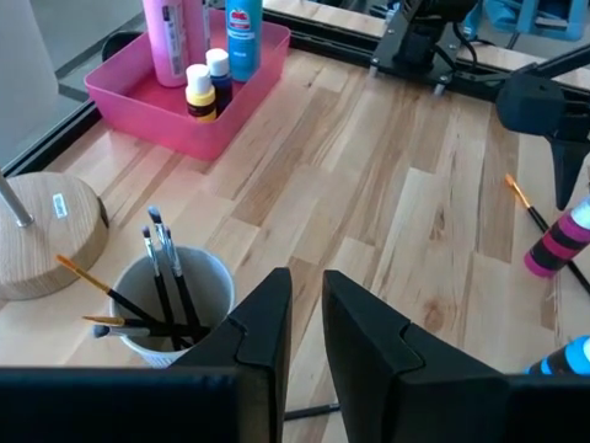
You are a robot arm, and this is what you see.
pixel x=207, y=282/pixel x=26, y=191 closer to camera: pixel x=207, y=282
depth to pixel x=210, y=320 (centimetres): 32.3
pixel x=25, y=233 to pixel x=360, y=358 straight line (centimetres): 40.0
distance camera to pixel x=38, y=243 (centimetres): 36.2
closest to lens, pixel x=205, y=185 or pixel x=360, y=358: pixel x=360, y=358
